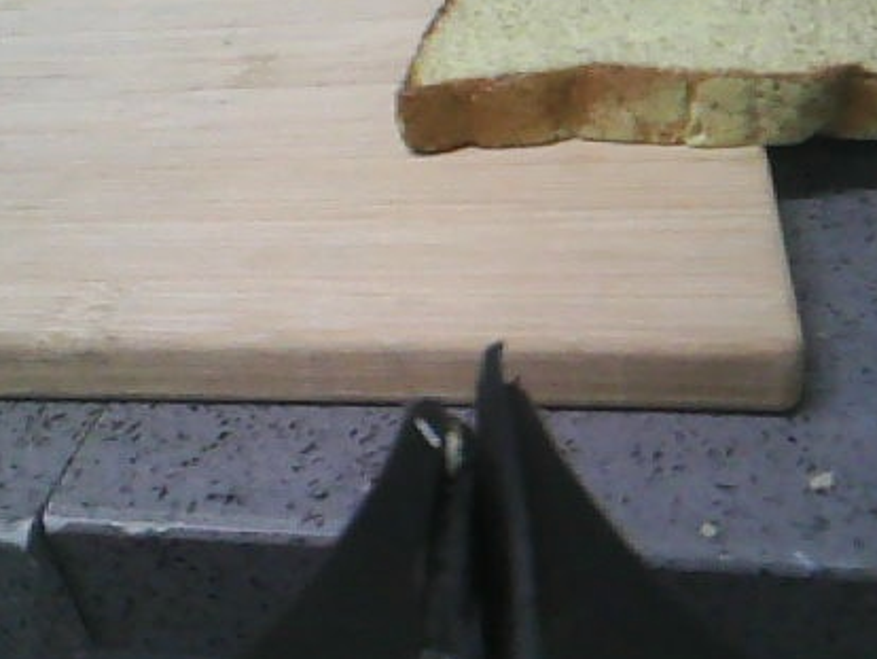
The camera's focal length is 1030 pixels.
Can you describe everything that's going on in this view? A slice of bread with a brown crust rests on a pale wooden board, sticking out past the board's right edge. The board lies on a grey, dark-speckled countertop with a couple of small pale crumbs on it and a seam or crack at the left. Dark gripper jaws reach in from the bottom of the picture.
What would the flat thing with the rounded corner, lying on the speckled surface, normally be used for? It looks like a cutting board, which is normally used as a surface for slicing and preparing food.
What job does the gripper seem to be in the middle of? It may be getting ready to pick up or move the food in front of it, though its jaws aren't touching it yet.
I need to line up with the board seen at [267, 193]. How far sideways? Left by 4.6 cm.
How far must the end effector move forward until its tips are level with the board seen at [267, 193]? About 13.3 cm.
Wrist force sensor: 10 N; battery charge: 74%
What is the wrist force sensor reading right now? The wrist force sensor reads 10 N.
